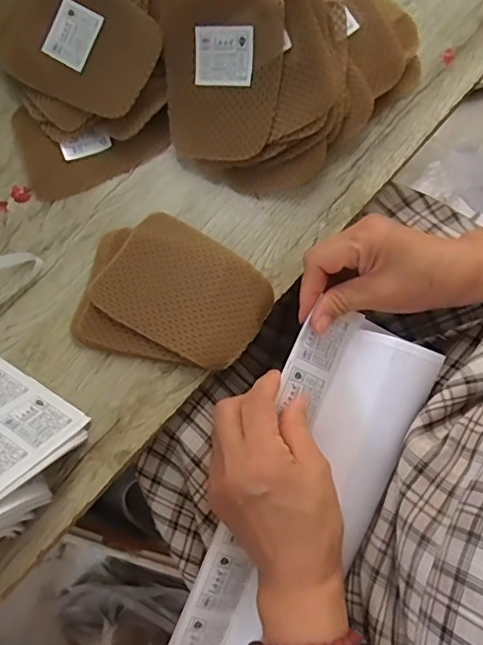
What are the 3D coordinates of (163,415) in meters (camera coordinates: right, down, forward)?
(-0.057, 0.068, 0.385)

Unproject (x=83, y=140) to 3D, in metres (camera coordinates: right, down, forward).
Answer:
(-0.131, -0.151, 0.430)

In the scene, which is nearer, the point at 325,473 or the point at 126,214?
the point at 325,473

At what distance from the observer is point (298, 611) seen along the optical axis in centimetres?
29.4

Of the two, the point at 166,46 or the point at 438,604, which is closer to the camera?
the point at 438,604

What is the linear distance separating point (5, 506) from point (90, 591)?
0.43 m

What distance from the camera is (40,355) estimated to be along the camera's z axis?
0.40m

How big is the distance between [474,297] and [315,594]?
0.702ft

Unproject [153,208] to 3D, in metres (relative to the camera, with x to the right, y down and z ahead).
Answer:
(-0.072, -0.093, 0.426)

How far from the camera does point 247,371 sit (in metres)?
0.45

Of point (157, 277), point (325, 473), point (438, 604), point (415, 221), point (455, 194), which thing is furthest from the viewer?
point (455, 194)

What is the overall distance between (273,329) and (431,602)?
29.4cm

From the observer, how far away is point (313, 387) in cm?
37.5

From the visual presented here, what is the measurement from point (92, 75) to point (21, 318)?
0.20 metres

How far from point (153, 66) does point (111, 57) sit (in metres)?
0.04

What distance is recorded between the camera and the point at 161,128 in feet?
1.40

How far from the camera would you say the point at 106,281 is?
0.40m

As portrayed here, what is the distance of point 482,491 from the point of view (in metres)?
0.24

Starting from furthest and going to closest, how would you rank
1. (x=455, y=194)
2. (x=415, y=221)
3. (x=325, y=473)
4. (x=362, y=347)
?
(x=455, y=194) > (x=415, y=221) > (x=362, y=347) > (x=325, y=473)

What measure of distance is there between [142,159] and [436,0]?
0.998 ft

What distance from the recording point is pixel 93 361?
1.297 feet

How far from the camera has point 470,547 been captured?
0.23 metres

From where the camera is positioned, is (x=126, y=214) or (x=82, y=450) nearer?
(x=82, y=450)
